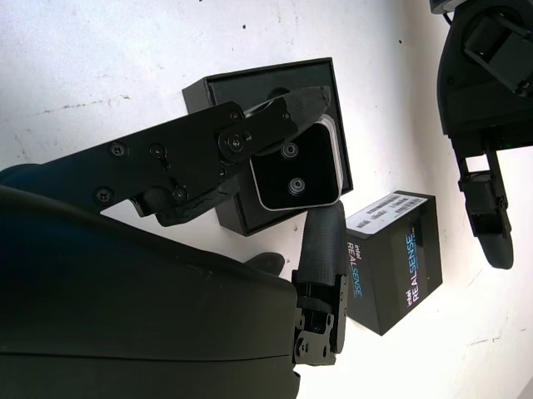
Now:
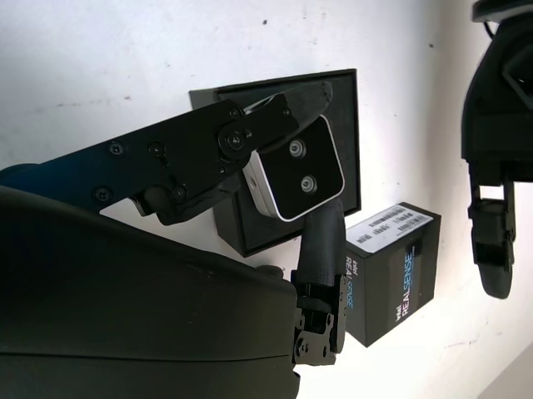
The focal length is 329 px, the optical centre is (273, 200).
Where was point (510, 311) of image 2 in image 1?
[529, 303]
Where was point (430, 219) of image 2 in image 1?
[425, 200]
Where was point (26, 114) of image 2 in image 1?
[36, 115]
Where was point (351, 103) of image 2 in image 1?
[330, 87]
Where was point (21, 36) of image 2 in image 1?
[30, 47]
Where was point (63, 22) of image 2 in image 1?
[66, 33]
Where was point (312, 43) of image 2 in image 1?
[290, 43]
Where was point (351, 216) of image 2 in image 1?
[348, 206]
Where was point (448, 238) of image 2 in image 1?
[449, 226]
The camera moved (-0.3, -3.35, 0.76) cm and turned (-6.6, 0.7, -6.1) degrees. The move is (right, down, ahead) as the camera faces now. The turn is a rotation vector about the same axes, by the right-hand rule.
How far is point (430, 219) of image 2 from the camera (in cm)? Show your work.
Same point in image 1: (425, 200)
Lens distortion: small
With the camera's turn undone = (425, 200) rotated by (6.6, -0.7, 6.1) degrees = (422, 178)
Disparity in y = 178 - 219 = -41 px
Pixels from centre = 178 - 200 = -22 px
Depth = (focal length × move down - pixels from centre × move ahead) / disparity = (329 × (-3.35) - (-22) × 0.76) / (-41) = (-1102.15 - (-16.72)) / (-41) = -1085.43 / (-41) = 26.5 cm
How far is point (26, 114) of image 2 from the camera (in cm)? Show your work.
Same point in image 1: (36, 115)
Lens distortion: small
With the camera's turn undone = (36, 115) rotated by (6.6, -0.7, 6.1) degrees = (33, 46)
Disparity in y = 46 - 114 = -68 px
Pixels from centre = 46 - 200 = -154 px
Depth = (focal length × move down - pixels from centre × move ahead) / disparity = (329 × (-3.35) - (-154) × 0.76) / (-68) = (-1102.15 - (-117.04)) / (-68) = -985.11 / (-68) = 14.5 cm
